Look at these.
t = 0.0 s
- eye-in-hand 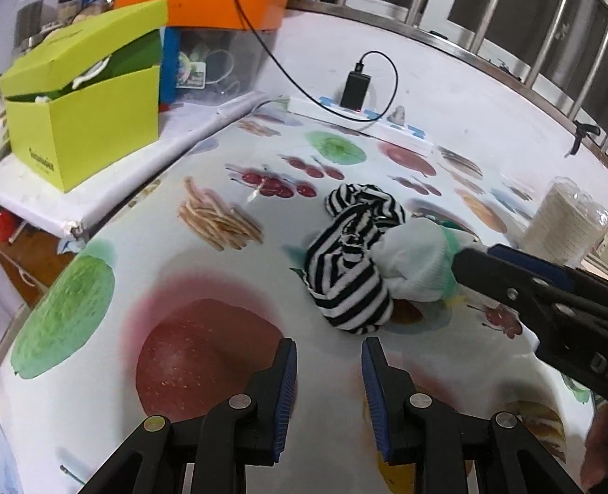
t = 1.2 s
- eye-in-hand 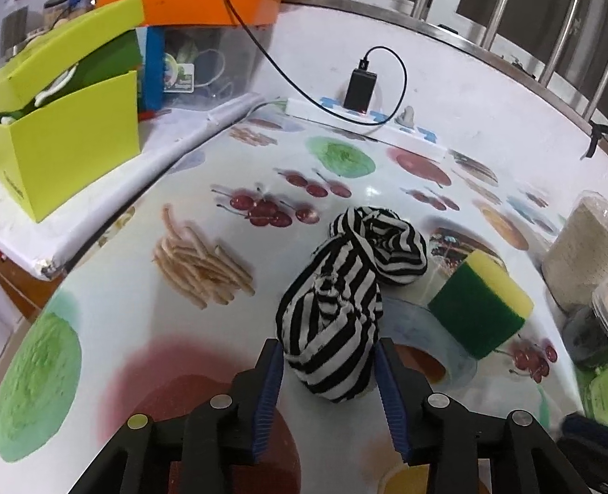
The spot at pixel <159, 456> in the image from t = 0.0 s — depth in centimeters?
5.2 cm
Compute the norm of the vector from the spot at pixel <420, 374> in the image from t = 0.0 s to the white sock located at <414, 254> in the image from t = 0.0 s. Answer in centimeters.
7.5 cm
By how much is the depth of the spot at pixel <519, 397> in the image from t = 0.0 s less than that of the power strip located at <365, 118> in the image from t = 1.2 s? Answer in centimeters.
24.8 cm
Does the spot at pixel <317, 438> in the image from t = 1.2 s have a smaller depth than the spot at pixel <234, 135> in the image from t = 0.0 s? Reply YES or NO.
YES
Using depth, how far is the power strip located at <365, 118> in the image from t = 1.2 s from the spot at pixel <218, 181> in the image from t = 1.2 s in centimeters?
26.7 cm
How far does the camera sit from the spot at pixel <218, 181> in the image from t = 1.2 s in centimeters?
23.0 cm
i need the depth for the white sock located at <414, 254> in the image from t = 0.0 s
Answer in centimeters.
15.8 cm
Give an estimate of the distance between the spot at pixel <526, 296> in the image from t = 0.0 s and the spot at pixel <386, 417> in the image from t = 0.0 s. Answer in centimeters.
7.7 cm
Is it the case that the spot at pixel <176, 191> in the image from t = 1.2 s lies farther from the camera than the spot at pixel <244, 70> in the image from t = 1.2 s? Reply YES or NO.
NO
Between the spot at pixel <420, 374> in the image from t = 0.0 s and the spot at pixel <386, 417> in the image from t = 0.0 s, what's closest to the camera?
the spot at pixel <386, 417> in the image from t = 0.0 s
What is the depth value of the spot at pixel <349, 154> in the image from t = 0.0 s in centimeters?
36.3 cm
